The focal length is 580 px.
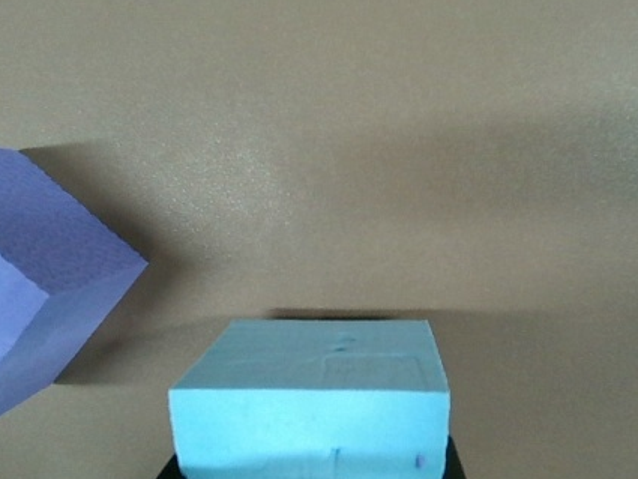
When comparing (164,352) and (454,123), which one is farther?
(164,352)

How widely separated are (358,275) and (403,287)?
1.6 cm

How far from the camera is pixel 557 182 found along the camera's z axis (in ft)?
0.60

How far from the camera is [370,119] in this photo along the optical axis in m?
0.19

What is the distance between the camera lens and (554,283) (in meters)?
0.19

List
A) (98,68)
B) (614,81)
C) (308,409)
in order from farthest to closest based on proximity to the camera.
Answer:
(98,68), (614,81), (308,409)

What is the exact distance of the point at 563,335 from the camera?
0.619 ft

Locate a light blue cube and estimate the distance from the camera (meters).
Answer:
(312, 476), 0.128 meters

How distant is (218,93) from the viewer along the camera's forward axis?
0.20m

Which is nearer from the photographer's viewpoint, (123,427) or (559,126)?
(559,126)

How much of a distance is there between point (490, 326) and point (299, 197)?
0.08 m

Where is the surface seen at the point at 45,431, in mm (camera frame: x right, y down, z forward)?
(-100, 71, 216)

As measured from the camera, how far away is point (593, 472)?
192 mm

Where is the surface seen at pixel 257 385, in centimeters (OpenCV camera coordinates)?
(-1.4, 3.3, 12.9)

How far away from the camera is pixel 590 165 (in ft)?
0.60

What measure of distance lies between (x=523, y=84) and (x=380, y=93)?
0.149 feet

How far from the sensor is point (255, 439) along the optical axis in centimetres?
12.8

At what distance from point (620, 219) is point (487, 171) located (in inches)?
1.82
